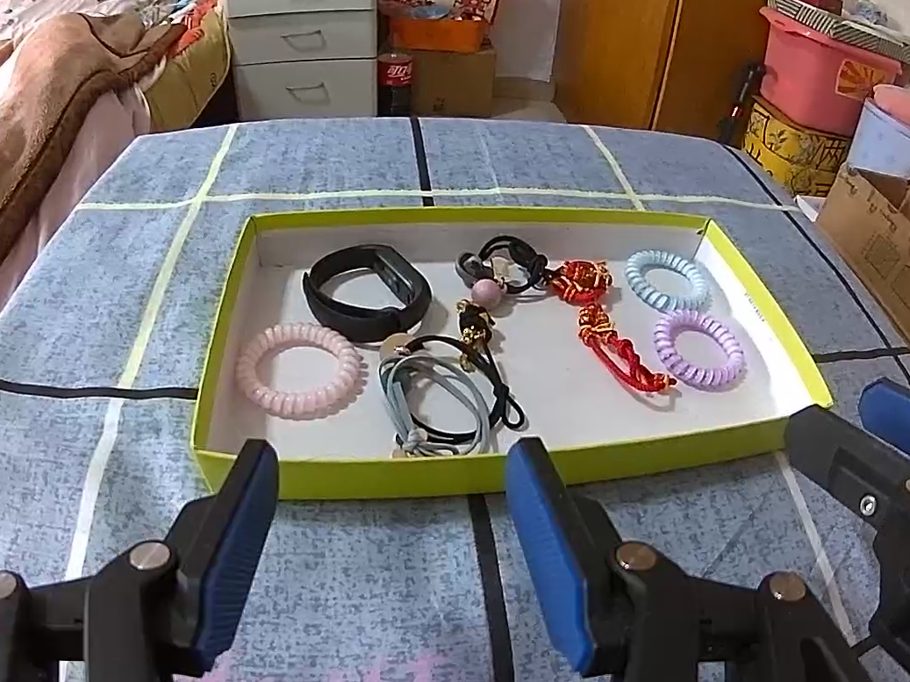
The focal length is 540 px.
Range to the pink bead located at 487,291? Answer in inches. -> About 10.4 in
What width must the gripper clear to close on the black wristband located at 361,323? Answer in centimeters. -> About 5.5 cm
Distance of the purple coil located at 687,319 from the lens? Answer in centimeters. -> About 26.0 cm
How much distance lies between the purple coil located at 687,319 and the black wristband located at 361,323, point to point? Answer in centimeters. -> About 17.4 cm
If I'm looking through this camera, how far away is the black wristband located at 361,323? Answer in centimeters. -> About 24.6 cm
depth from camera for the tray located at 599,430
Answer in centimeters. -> About 21.8 cm
